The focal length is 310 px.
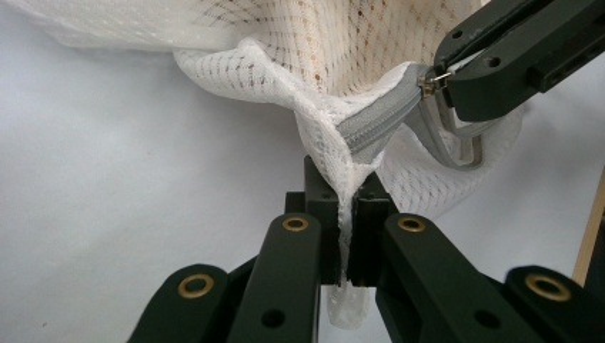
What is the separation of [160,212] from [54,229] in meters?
0.04

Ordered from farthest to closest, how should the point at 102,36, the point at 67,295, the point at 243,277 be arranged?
the point at 102,36 > the point at 67,295 > the point at 243,277

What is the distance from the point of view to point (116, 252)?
12.6 cm

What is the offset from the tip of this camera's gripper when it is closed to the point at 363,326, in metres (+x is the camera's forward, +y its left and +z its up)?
(0.019, -0.016, -0.060)

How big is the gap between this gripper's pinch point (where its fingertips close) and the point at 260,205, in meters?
0.05

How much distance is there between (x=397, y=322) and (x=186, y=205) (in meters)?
0.10

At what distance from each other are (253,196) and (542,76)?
11.7 centimetres

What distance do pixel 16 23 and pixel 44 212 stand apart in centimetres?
10.6

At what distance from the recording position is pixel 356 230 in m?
0.08

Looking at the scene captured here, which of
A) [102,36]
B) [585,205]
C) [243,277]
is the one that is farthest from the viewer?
[585,205]

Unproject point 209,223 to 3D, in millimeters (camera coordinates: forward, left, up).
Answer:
(140, 42, -24)

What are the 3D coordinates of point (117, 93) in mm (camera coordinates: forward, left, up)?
(155, 93, 39)

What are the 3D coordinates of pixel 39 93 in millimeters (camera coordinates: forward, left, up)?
(146, 124, 37)

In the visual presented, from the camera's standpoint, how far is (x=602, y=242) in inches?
7.71

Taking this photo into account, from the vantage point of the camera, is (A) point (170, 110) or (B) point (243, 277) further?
(A) point (170, 110)

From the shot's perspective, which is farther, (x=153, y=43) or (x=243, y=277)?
(x=153, y=43)

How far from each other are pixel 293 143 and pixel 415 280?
11.9 centimetres

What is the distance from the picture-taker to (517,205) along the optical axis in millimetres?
189

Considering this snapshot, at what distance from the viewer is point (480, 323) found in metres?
0.05

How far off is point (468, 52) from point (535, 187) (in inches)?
5.89

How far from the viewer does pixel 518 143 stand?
0.21 meters

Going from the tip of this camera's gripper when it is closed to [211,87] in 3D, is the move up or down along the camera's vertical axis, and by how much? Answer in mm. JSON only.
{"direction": "up", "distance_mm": 42}

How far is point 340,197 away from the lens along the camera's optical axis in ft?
0.28

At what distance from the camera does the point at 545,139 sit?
0.22 m

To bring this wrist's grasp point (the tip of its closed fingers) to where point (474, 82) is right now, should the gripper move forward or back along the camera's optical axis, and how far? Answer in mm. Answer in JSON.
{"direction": "back", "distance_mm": 26}

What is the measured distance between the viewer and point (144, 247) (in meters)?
0.13

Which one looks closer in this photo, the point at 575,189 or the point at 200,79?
the point at 200,79
